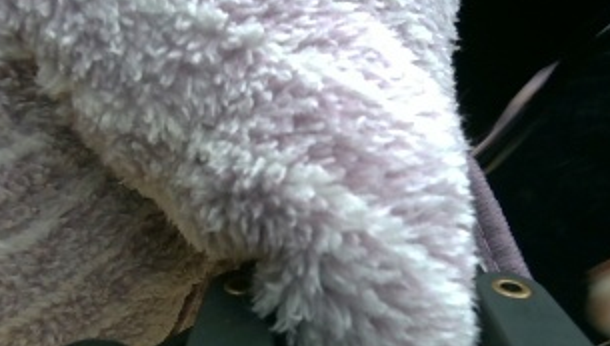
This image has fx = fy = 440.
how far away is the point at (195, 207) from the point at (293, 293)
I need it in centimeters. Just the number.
2.0
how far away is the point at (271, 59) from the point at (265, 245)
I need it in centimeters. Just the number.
2.7
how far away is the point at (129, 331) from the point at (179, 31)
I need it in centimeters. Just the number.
6.8
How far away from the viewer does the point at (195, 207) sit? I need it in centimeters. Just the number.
6.7
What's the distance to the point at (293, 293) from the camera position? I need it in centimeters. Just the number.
6.4
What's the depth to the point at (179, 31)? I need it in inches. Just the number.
2.5
